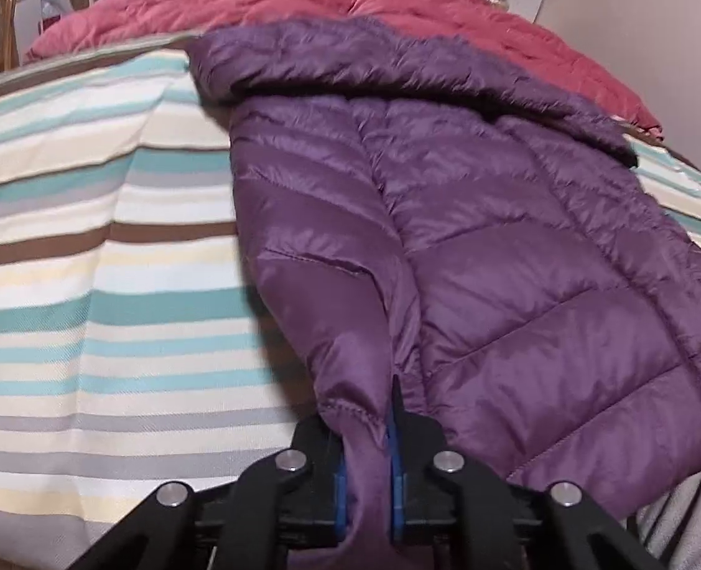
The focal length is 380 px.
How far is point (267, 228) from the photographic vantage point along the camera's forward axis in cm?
15.5

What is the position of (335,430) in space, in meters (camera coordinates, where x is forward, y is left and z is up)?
(0.090, 0.004, -0.036)

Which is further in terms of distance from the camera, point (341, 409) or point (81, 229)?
point (81, 229)

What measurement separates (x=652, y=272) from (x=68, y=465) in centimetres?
33.7

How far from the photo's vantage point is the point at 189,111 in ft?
0.873

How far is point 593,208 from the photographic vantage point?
0.828 ft

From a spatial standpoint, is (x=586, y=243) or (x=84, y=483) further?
(x=586, y=243)

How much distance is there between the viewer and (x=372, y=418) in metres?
0.095

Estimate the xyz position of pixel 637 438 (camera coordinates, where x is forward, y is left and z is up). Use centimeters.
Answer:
(11.7, -12.1, -6.4)

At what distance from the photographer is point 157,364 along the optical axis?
0.475 feet

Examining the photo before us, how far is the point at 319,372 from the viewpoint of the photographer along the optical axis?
108 mm

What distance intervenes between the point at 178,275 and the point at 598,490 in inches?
8.22

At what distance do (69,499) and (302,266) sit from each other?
130 mm

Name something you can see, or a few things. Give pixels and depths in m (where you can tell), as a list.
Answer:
- purple quilted jacket (489, 226): 0.202 m
- striped bedsheet (22, 264)

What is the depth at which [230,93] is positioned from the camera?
0.249 metres

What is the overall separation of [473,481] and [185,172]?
0.775ft

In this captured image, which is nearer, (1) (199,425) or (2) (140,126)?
(1) (199,425)

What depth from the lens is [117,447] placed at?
4.53 inches
